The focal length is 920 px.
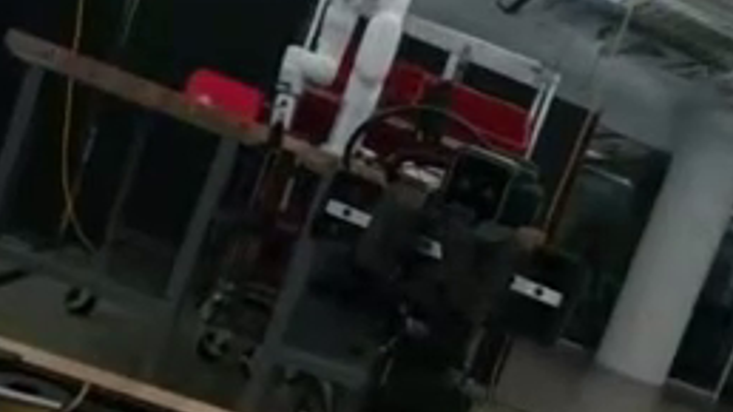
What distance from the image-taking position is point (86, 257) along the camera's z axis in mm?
3628

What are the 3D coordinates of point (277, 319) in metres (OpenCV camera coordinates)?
(-0.285, 0.376, 3.059)

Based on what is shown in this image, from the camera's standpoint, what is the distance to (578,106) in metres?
5.214

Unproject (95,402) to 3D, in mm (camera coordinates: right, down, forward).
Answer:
(-220, 162, 777)

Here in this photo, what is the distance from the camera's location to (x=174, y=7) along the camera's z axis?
471.4cm

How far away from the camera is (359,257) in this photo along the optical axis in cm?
63.0

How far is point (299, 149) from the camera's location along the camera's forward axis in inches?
112.98

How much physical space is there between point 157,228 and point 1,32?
1.474 m

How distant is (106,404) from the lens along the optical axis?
2.573 ft

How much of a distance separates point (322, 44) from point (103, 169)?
1.384 m

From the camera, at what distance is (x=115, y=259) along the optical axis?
373.5 centimetres

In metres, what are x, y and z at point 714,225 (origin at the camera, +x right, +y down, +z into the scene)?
(2.055, 0.107, 5.249)

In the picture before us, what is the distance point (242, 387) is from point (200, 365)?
0.199 m

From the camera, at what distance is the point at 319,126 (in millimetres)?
3025

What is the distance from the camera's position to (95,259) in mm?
3653

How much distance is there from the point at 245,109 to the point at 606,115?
275.6cm
